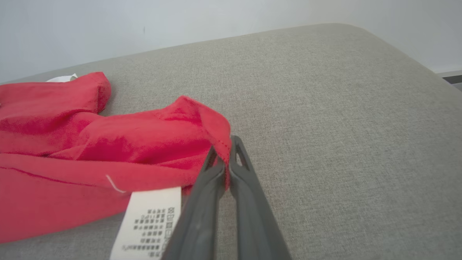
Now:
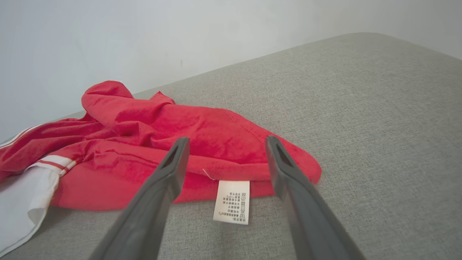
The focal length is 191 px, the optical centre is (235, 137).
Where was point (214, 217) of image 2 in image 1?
[113, 256]
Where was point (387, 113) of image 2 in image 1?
[341, 136]
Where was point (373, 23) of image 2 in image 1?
[359, 14]
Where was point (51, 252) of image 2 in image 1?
out of view
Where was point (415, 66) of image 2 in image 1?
[387, 77]
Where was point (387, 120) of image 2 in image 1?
[338, 145]
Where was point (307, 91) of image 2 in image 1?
[262, 93]
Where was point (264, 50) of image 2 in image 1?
[240, 28]
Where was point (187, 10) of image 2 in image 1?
out of view
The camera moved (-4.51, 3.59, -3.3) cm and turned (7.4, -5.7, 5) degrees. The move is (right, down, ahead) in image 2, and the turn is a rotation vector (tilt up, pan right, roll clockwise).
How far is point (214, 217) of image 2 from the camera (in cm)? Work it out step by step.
Same point in image 1: (113, 256)
Lens distortion: small
Corrected for the turn = (113, 256) rotated by (-7.4, 5.7, -5) degrees = (140, 295)
Disparity in y = 295 − 217 = 78 px
Pixels from centre = 295 − 137 = 158 px
Depth = (focal length × move down − pixels from centre × move ahead) ÷ disparity = (191 × 3.59 − 158 × (-3.3)) ÷ 78 = (685.69 − (-521.4)) ÷ 78 = 1207.09 ÷ 78 = 15.5 cm
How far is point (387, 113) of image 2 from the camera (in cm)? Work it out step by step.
Same point in image 1: (341, 136)
Lens distortion: small
Corrected for the turn = (341, 136) rotated by (-7.4, 5.7, -5) degrees = (369, 151)
Disparity in y = 151 − 113 = 38 px
Pixels from centre = 151 − 137 = 14 px
Depth = (focal length × move down − pixels from centre × move ahead) ÷ disparity = (191 × 3.59 − 14 × (-3.3)) ÷ 38 = (685.69 − (-46.2)) ÷ 38 = 731.89 ÷ 38 = 19.3 cm
